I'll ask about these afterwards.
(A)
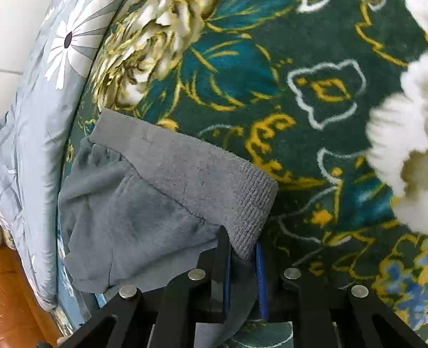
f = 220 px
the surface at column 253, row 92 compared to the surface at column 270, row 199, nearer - the surface at column 270, row 199
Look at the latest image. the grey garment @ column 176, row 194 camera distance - 15.8 centimeters
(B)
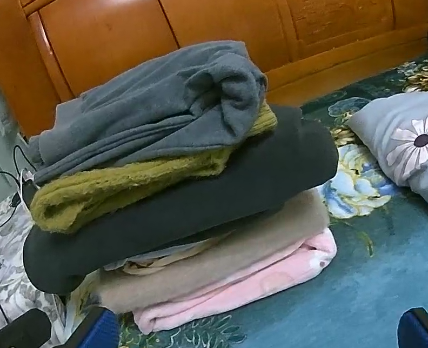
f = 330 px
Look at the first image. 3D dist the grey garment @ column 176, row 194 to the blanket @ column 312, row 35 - 15.8 centimeters
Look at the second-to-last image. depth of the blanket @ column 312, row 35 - 12.9 centimeters
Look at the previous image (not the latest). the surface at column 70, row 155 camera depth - 36.7 centimeters
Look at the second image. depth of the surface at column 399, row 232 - 39.9 centimeters
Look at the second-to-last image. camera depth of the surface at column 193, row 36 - 19.2 centimeters
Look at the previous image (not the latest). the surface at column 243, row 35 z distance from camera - 16.1 centimeters
